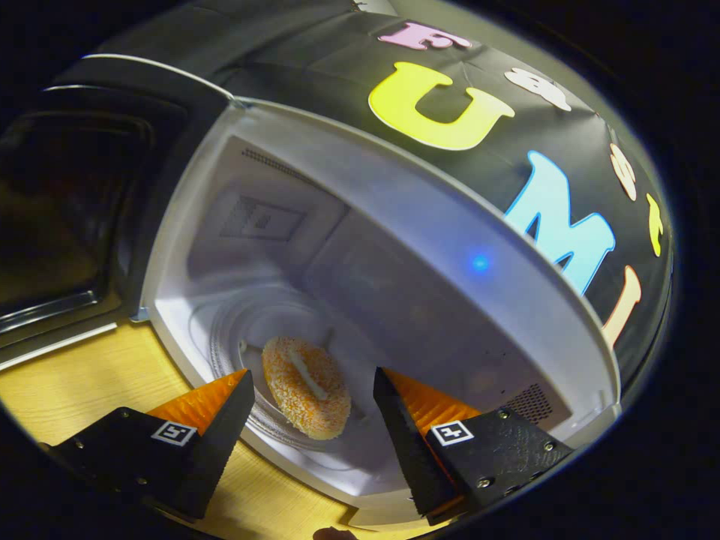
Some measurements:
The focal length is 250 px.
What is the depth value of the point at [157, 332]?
15.1 cm
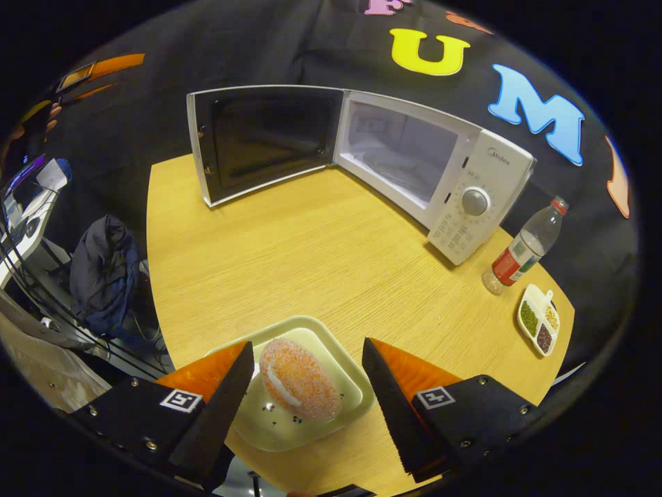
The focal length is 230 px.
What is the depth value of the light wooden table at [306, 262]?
34.2 cm
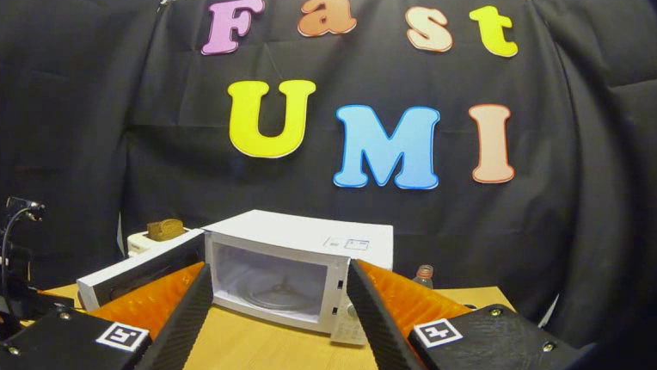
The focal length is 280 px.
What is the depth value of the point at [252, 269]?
64.7 cm
